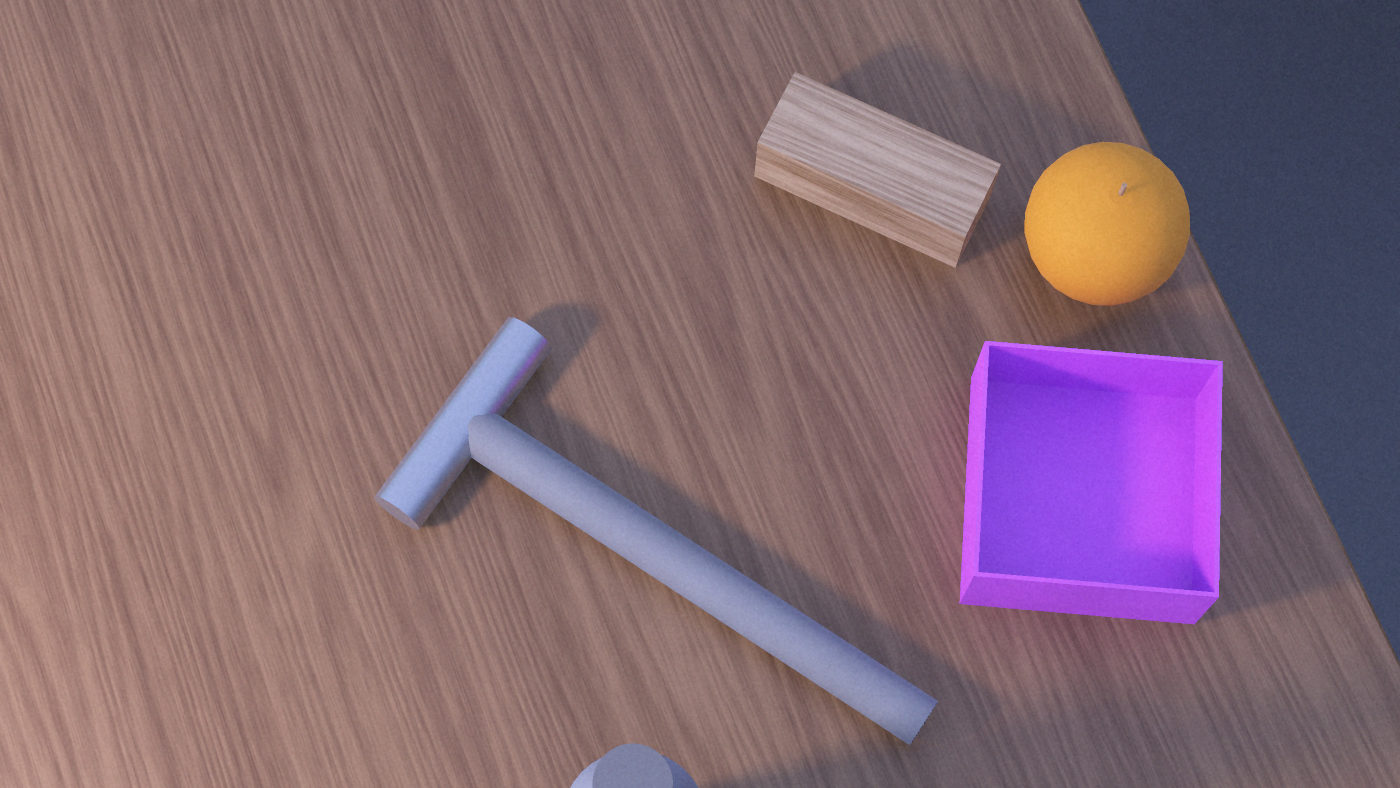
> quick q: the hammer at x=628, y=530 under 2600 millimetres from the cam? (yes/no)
yes
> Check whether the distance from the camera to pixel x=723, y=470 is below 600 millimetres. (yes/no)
no
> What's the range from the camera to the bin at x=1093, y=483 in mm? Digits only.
1189
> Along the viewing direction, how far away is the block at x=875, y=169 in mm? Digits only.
1199
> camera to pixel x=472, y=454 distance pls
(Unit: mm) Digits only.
1173
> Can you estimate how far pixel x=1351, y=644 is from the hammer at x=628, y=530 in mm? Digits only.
350
